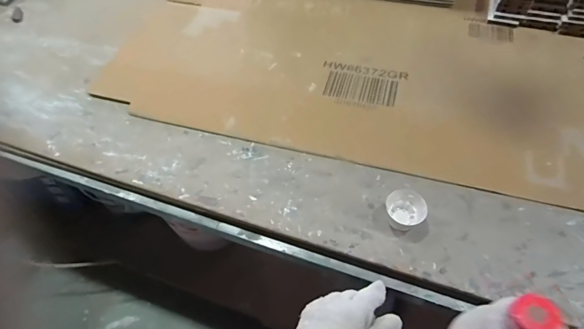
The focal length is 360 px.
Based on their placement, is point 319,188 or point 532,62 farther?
point 532,62

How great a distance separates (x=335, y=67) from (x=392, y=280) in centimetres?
48.2

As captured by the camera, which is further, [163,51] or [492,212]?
[163,51]

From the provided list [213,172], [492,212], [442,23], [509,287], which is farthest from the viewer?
[442,23]

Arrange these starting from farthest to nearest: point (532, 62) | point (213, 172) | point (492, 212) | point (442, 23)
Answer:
point (442, 23) → point (532, 62) → point (213, 172) → point (492, 212)

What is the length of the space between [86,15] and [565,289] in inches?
49.26

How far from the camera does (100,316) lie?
1.286 metres

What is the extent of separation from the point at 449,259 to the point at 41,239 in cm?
128.3

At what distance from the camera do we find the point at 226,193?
672mm

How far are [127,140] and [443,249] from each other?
0.647 m

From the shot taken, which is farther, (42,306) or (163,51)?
(42,306)

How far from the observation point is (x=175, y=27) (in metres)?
0.938

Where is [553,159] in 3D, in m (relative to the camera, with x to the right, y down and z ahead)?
(0.487, -0.009, 0.665)

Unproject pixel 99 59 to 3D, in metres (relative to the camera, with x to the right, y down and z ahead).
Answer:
(-0.480, -0.262, 0.889)

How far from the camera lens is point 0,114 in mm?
783

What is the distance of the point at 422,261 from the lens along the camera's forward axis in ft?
1.903

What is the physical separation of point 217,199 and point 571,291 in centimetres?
58.7

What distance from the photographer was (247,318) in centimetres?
113.6

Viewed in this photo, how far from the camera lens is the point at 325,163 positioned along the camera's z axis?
69.1 centimetres

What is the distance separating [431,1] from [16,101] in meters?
1.042

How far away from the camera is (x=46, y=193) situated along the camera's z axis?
1.269 metres

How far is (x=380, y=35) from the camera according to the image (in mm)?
836

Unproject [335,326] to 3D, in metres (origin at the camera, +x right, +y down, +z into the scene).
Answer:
(0.043, 0.159, 0.351)
